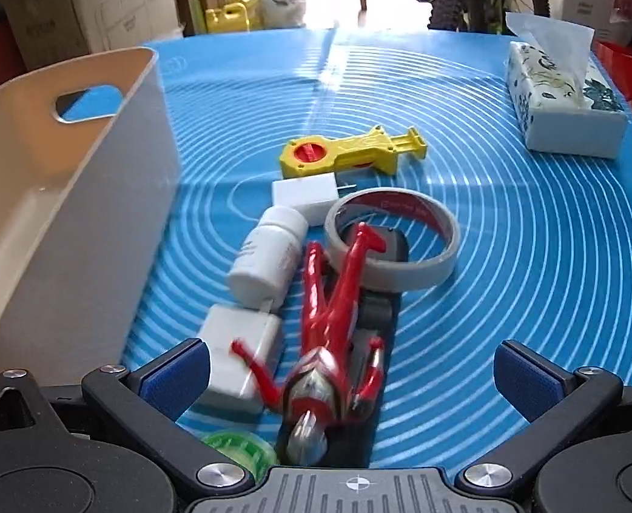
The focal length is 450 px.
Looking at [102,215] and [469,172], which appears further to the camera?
[469,172]

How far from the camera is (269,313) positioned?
27.1 cm

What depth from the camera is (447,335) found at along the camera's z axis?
0.26 meters

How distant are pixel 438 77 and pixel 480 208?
0.21 m

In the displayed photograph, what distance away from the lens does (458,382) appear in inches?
9.33

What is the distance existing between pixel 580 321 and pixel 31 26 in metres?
1.16

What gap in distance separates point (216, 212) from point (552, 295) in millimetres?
252

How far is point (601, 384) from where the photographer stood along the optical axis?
0.250 ft

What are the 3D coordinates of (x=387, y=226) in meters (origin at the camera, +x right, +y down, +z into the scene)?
(0.051, -0.021, 0.317)

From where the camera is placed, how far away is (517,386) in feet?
0.37

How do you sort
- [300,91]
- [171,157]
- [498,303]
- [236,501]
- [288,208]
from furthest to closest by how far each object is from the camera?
[300,91] > [171,157] > [288,208] > [498,303] > [236,501]

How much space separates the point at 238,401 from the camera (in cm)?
22.8

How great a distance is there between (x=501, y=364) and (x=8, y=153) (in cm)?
44.2

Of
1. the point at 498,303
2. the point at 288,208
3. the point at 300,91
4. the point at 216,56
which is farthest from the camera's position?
the point at 216,56

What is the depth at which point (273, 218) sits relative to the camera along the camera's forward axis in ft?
0.95

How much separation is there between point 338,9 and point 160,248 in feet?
6.16

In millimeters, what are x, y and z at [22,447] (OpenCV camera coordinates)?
(-50, 32, 59)

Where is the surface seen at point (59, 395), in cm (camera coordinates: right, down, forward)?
(-5.6, 3.0, 8.4)

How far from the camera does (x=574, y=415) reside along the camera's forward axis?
6.8 centimetres

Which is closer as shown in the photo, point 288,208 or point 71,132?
point 288,208

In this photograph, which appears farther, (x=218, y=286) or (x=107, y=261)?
(x=218, y=286)

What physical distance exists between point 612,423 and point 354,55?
20.18 inches

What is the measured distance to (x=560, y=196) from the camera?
0.32 metres
